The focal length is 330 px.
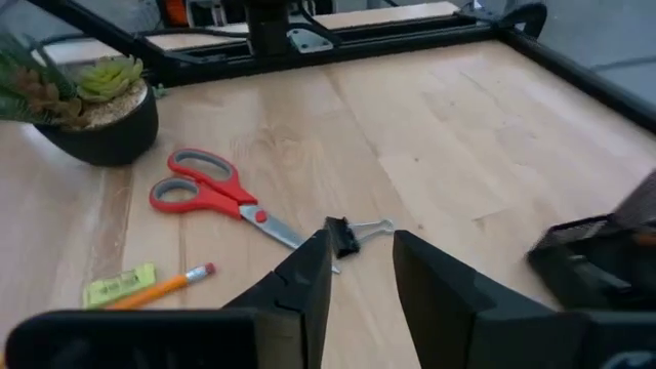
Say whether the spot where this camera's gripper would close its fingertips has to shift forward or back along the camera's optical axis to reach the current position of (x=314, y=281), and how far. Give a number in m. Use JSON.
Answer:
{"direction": "back", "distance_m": 0.039}

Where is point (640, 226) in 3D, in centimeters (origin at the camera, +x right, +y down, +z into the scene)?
(21.1, 2.7, 22.3)

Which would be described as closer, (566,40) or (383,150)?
(383,150)

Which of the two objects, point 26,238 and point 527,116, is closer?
point 26,238

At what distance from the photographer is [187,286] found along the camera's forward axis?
23.9 cm

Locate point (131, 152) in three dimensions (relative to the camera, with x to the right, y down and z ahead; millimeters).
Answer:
(-193, -33, 320)

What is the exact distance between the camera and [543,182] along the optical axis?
0.312 meters

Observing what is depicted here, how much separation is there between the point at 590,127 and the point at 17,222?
0.576m

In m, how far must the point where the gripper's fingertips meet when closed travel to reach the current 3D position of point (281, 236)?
0.168

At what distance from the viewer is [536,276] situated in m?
0.244

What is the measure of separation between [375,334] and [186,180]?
0.210m

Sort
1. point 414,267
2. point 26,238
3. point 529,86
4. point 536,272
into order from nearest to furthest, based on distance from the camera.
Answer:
1. point 414,267
2. point 536,272
3. point 26,238
4. point 529,86

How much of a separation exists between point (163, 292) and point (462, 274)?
22.5 cm

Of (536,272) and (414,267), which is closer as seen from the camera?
(414,267)

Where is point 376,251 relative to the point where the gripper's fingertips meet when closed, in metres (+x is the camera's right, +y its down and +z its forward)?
(0.026, 0.033, 0.152)

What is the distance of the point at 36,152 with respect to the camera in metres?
0.341

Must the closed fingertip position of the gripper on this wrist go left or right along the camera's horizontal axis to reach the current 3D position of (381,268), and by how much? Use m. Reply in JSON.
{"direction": "right", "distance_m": 0.029}

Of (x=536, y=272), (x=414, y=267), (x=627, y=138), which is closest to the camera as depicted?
(x=414, y=267)

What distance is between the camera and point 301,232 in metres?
0.273

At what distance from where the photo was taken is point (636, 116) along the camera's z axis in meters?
0.370

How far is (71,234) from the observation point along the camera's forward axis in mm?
270

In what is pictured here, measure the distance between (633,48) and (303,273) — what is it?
11.195 ft

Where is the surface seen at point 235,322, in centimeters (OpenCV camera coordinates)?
(-1.0, 1.4, 3.4)

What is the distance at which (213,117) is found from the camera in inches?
15.18

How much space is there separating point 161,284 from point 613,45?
3.368 m

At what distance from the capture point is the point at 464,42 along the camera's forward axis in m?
0.522

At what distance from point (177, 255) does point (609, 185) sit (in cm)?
39.0
